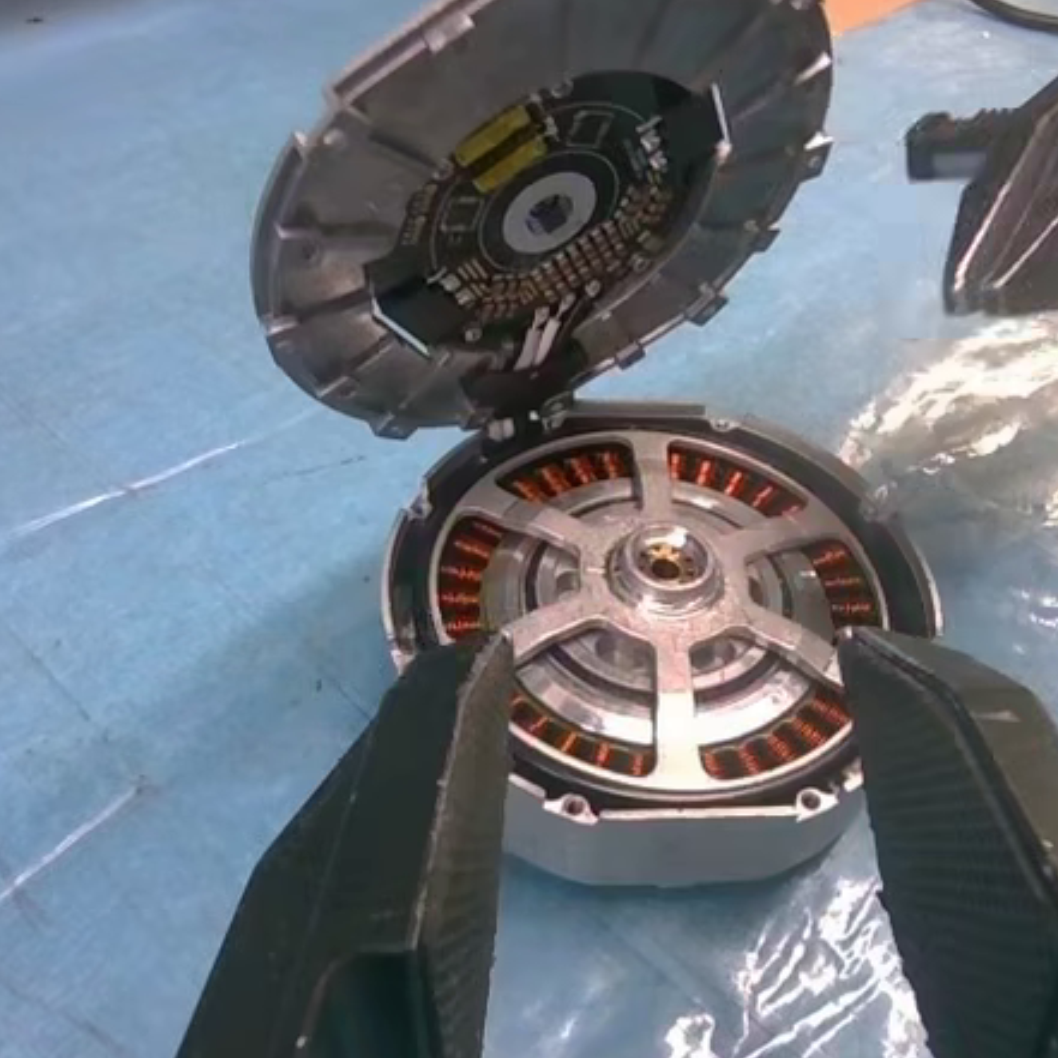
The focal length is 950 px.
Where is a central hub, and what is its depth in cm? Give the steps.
Position in the image: (663, 562)
Edges: (612, 568), (716, 568)
Size in the image = 716 - 612 = 104 px
Physical size ~ 1.9 cm
Distance from the camera = focal length * physical size / size in the image = 950 * 1.9 / 104 = 17.4 cm
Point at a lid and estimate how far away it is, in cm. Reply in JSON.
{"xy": [536, 185], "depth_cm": 13.5}
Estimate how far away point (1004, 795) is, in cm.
7.0
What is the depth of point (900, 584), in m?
0.171
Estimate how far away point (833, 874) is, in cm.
15.6
